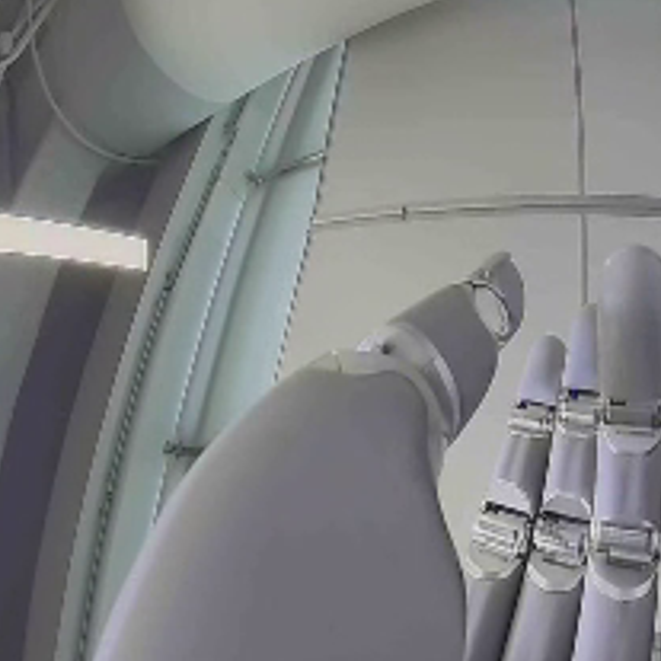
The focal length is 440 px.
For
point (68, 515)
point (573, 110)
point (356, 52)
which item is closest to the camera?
point (573, 110)

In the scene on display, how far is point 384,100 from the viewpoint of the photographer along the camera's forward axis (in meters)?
1.617

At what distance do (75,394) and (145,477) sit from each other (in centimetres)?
42.5

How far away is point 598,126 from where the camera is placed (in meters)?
1.092

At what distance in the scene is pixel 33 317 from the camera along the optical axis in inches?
65.37

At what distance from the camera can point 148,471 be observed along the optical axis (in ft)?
5.678

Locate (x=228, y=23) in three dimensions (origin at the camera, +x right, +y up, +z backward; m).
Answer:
(-0.411, 0.937, -1.550)

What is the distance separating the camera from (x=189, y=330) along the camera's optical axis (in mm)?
2019

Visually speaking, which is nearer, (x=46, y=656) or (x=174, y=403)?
(x=46, y=656)

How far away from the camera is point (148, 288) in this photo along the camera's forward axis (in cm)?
182.5

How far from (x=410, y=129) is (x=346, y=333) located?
2.157ft

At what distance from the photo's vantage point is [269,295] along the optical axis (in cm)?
197.3

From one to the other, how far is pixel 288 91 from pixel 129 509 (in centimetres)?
213.8

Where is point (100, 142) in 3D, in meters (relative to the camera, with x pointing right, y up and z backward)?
(-1.122, 0.755, -1.970)

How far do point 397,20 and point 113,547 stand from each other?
6.934 feet

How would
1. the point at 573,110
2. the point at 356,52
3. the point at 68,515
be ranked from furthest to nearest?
the point at 356,52
the point at 68,515
the point at 573,110

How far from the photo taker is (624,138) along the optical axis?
1035 mm

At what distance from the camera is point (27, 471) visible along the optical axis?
1.510m

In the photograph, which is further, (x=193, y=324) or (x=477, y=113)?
(x=193, y=324)

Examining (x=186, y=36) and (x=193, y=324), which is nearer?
(x=186, y=36)

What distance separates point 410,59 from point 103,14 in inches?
47.40

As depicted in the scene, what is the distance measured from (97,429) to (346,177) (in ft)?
3.906

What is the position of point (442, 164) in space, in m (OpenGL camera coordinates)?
(0.340, 0.432, -1.338)
